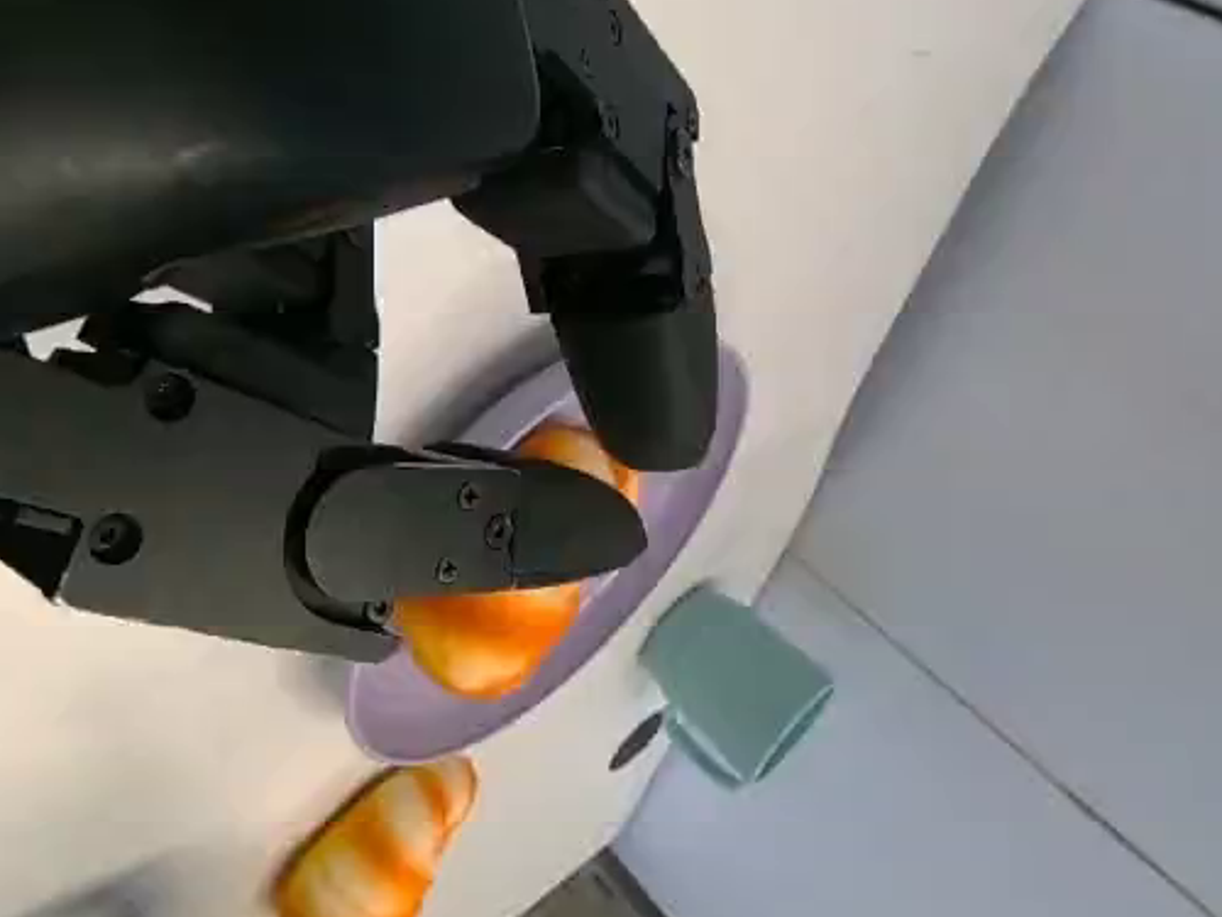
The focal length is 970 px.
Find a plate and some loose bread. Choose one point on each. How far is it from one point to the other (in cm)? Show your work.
Plate: pixel (678, 539), depth ≈ 42.1 cm
Loose bread: pixel (367, 869), depth ≈ 38.3 cm
Difference in the image plane ≈ 18.1 cm
Depth difference = 42.1 - 38.3 = 3.8 cm
Total distance = sqrt(difference in the image plane^2 + depth difference^2) = sqrt(18.1^2 + 3.8^2) = 18.5 cm
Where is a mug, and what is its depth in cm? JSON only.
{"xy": [736, 690], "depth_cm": 51.8}
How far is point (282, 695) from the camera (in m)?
0.32
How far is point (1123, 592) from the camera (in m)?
0.50
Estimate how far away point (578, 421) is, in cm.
33.7
